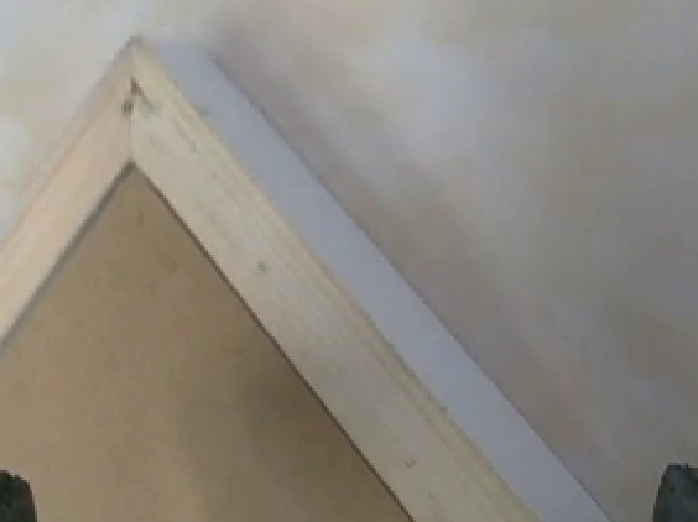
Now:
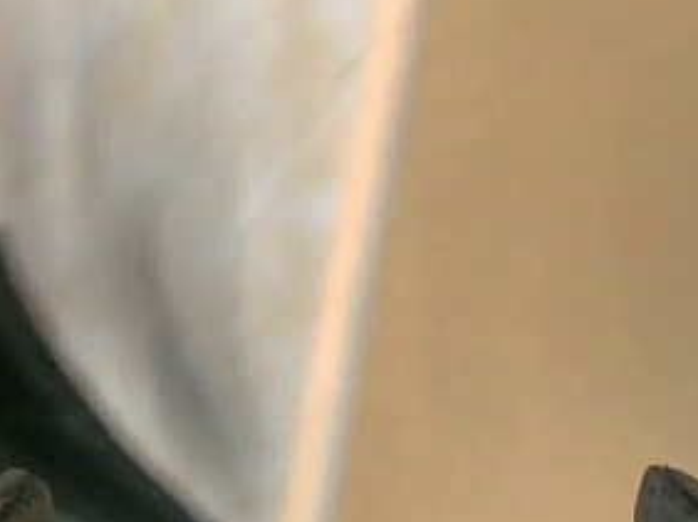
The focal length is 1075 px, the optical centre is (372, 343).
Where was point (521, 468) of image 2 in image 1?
out of view
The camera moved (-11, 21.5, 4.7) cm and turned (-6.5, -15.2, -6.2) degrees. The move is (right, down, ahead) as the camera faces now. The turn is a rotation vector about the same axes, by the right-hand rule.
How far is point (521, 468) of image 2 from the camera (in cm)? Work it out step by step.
Same point in image 1: out of view, so can't triangulate
Estimated depth ≈ 27.0 cm
